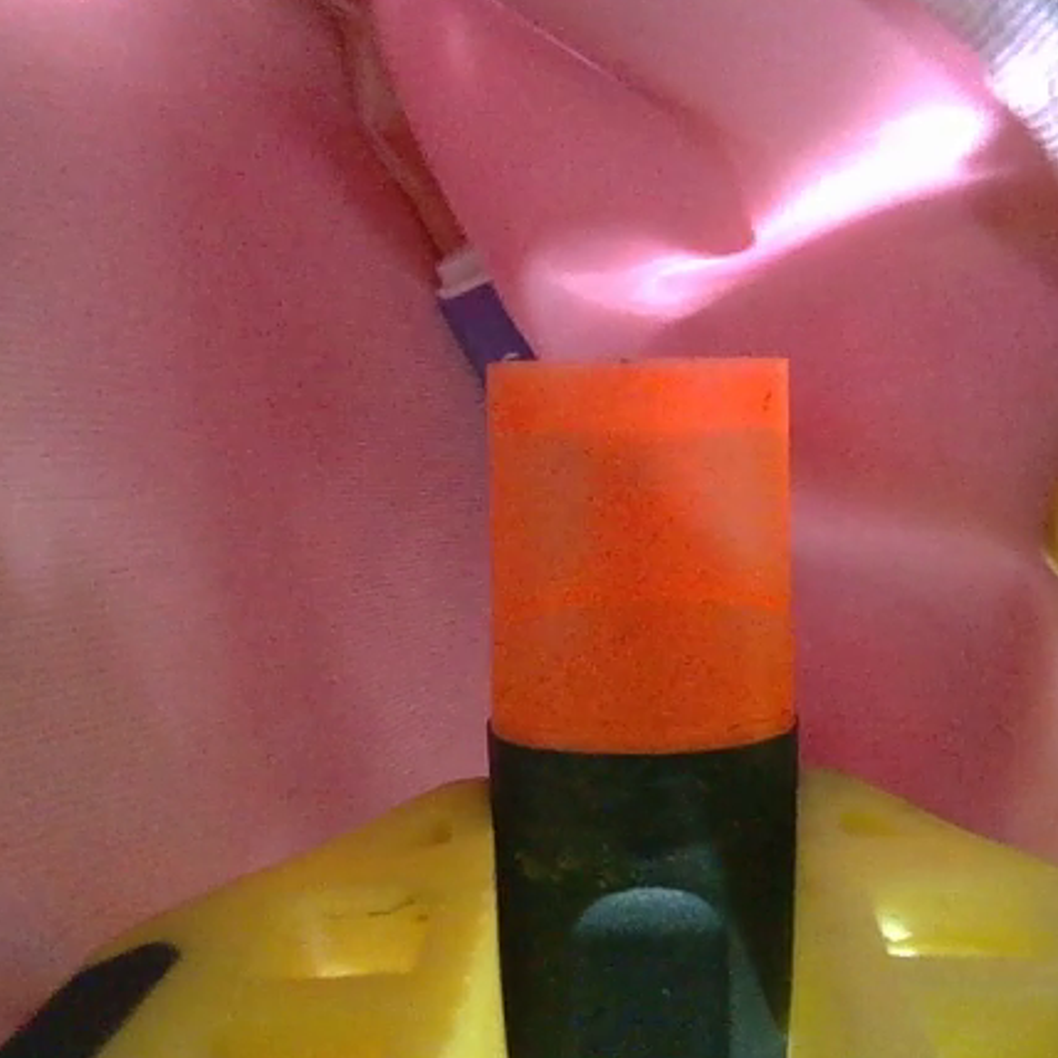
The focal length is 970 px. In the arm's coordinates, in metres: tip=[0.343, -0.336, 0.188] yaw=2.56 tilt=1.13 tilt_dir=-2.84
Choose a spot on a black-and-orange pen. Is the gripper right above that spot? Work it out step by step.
Black-and-orange pen: at (639, 552)
Going straight down, the gripper lands at: (649, 830)
Offset right in the picture ≈ -0.021 m
Offset up in the picture ≈ 0.021 m
Picture right, in the arm's axes = (cos(yaw), sin(yaw)) = (cos(2.56), sin(2.56)) = (-0.836, 0.549)
Picture up, in the arm's axes = (-sin(yaw), cos(yaw)) = (-0.549, -0.836)
Move = offset right × picture right + offset up × picture up = -0.021 × (-0.836, 0.549) + 0.021 × (-0.549, -0.836) = (0.006, -0.029) m
New position = tip + move = (0.343, -0.336) + (0.006, -0.029) = (0.349, -0.365) m
Length of the move = √(0.006² + (-0.029)²) = 0.030 m
Lined up (within 0.02 m)? 0.030 ≥ 0.02, so no
